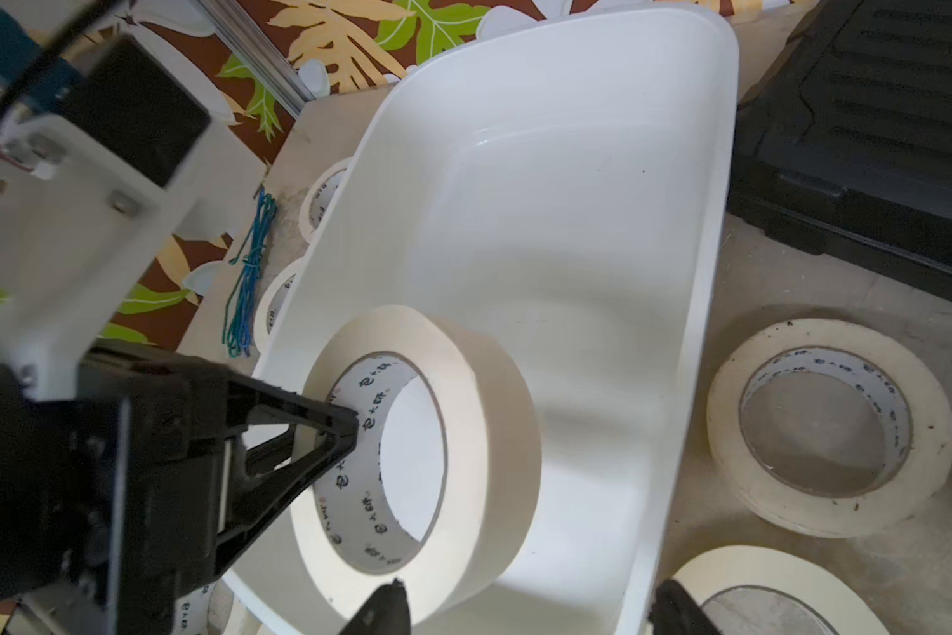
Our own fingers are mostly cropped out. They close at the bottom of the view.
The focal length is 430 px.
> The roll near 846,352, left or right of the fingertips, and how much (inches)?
7.2 inches right
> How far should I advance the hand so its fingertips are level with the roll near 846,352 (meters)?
0.161 meters
